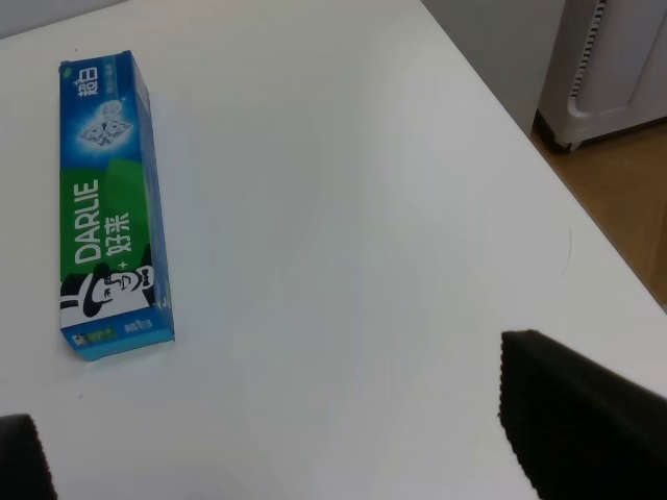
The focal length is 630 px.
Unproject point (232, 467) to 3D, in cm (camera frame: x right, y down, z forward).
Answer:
(-4.7, 10.2, 30.3)

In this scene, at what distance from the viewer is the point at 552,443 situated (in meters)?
0.100

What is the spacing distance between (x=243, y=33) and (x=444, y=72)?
17.9 cm

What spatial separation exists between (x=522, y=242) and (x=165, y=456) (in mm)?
227

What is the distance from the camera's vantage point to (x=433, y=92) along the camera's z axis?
0.461 metres

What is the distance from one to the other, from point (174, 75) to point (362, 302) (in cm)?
27.3

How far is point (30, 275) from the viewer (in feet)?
1.290

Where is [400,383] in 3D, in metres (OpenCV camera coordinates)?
(0.035, 0.066, 0.320)

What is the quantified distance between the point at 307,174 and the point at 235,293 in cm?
10.3

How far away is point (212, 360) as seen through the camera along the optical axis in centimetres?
34.1

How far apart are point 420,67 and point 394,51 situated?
0.030m

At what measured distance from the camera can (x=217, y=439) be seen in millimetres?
313

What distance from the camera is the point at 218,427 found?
0.317 metres

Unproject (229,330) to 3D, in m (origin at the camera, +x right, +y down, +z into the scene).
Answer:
(-0.057, 0.043, 0.351)

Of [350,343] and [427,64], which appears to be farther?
[427,64]

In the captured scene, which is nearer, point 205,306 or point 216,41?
point 205,306

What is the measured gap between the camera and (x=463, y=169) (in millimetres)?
409

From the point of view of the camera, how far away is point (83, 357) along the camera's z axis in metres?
0.350

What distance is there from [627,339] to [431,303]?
3.91 inches

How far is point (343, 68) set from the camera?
49.2 cm

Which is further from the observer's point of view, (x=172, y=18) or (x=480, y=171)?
(x=172, y=18)
